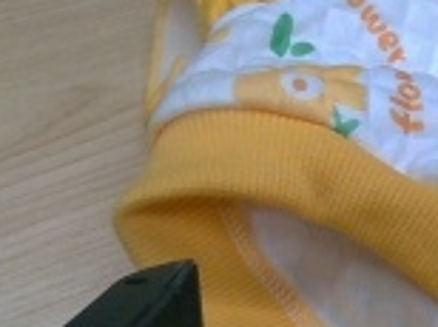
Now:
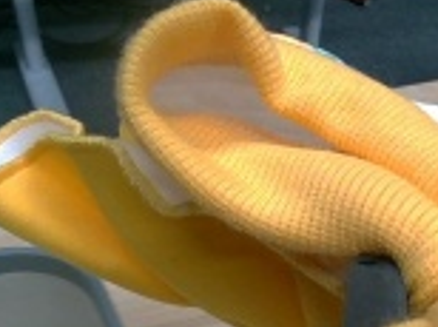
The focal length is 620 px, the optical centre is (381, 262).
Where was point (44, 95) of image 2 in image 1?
out of view
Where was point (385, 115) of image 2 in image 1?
moved
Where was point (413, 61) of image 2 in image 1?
out of view
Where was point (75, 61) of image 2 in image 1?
out of view
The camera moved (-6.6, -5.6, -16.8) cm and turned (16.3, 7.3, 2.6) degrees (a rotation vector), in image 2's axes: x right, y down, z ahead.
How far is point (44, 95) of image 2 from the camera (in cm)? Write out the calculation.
Same point in image 1: out of view, so can't triangulate
Depth by eye: about 142.1 cm
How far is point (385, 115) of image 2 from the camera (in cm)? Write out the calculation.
Same point in image 1: it moved, so can't triangulate
Depth by eye: about 11.3 cm
